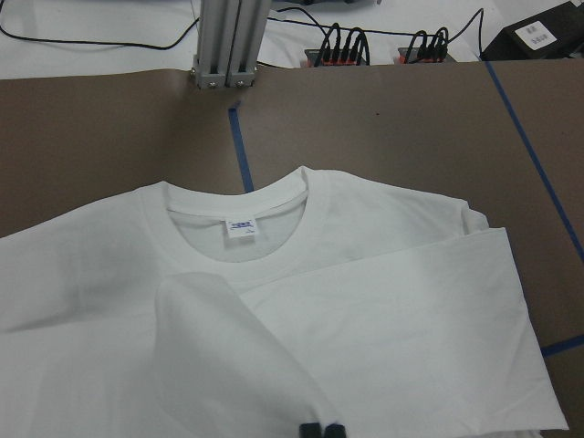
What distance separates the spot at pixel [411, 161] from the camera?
Looks like 520 millimeters.
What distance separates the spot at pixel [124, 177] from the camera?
Looks like 421 millimeters.
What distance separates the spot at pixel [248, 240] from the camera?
Looks like 425 millimeters.
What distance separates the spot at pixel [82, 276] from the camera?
Looks like 372 millimeters.
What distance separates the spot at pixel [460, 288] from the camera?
Looks like 456 millimeters.
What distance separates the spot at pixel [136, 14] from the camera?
Looks like 644 millimeters.
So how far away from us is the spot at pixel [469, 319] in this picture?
It's 442 millimeters away.
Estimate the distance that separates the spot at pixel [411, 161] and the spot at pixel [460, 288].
Somewhere around 163 millimeters.
